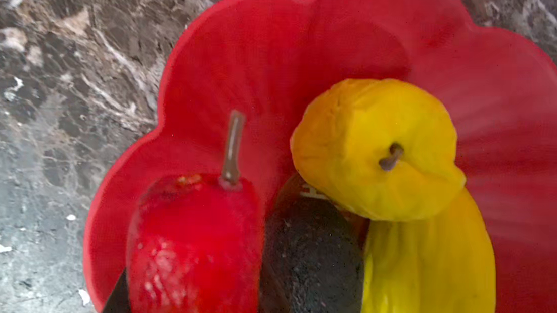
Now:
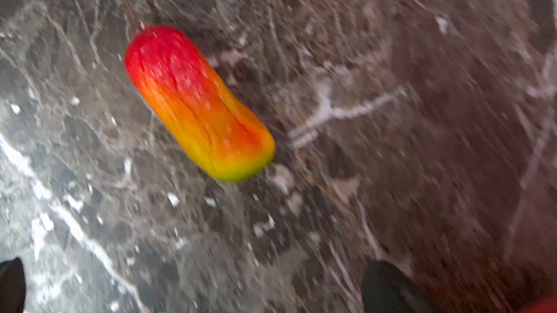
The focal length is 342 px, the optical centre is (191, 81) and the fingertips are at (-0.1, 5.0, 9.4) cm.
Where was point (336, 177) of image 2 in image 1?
[65, 16]
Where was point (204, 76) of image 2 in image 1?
out of view
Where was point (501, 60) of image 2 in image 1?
out of view
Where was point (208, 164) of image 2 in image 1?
out of view
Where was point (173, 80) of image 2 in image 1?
out of view
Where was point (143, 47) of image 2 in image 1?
out of view
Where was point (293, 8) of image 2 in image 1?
out of view
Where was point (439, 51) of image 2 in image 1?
out of view
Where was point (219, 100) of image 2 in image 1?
out of view
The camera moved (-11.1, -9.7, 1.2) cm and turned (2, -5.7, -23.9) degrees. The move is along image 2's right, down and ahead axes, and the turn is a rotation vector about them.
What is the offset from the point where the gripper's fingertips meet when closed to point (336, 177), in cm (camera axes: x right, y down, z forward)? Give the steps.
In image 1: (65, 16)
Lens distortion: small
Without the rotation = (65, 16) rotated by (-2, 5.7, 23.9) degrees = (135, -7)
Disparity in x = 135 - 336 = -201 px
Pixels from centre = 135 - 191 = -56 px
Depth = (focal length * move right - pixels from centre * move ahead) / disparity = (342 * (-11.1) - (-56) * 1.2) / (-201) = (-3796.2 - (-67.2)) / (-201) = -3729 / (-201) = 18.6 cm
Right of the camera: about 7.9 cm
Down from the camera: about 4.9 cm
Offset = (right, down, depth) - fingertips = (7.9, 4.9, 18.6) - (-0.1, 5.0, 9.4) = (8.0, -0.1, 9.2) cm
Is that point where the fingertips would close? no
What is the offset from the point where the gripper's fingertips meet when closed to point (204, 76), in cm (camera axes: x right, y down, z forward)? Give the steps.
In image 1: out of view, so can't triangulate
Estimated depth: about 15.2 cm
Right of the camera = (x - centre x) * depth / focal length = (204 - 191) * 15.2 / 342 = 0.6 cm
Down from the camera = (y - centre y) * depth / focal length = (76 - 81) * 15.2 / 342 = -0.2 cm
Offset = (right, down, depth) - fingertips = (0.6, -0.2, 15.2) - (-0.1, 5.0, 9.4) = (0.7, -5.2, 5.8) cm
Is that point where the fingertips would close? no
